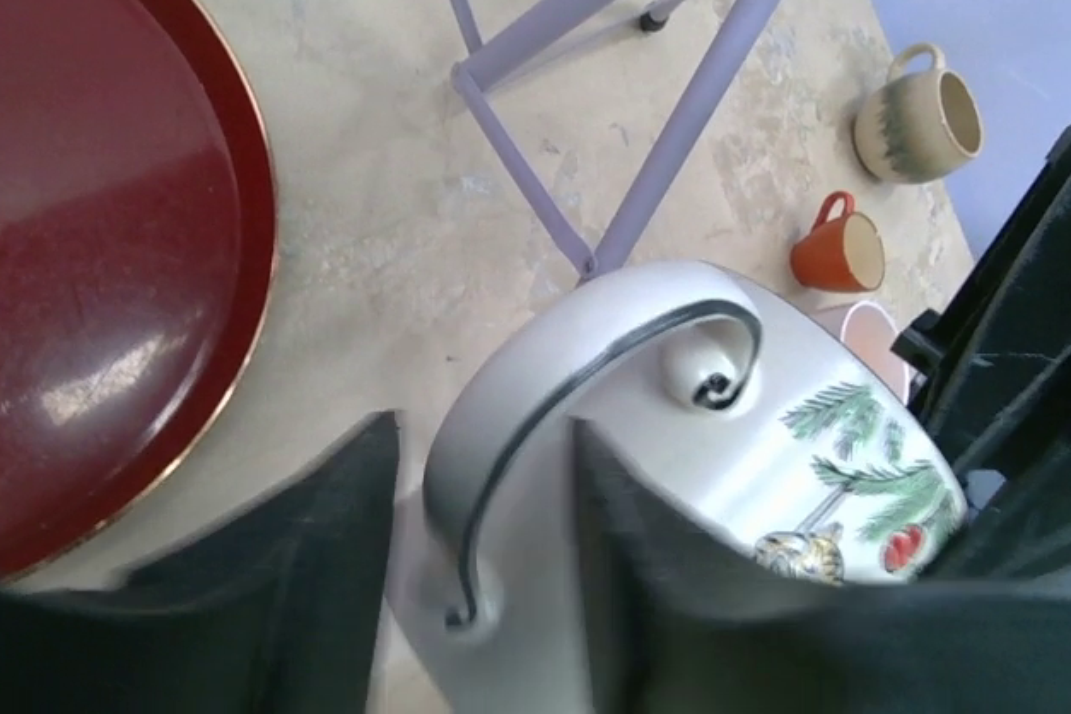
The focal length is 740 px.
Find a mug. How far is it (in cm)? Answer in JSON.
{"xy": [916, 125], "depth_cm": 66.7}
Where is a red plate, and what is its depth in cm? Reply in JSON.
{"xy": [29, 175], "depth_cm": 29.3}
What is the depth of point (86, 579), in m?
0.283
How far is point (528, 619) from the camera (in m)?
0.137
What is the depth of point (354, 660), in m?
0.101
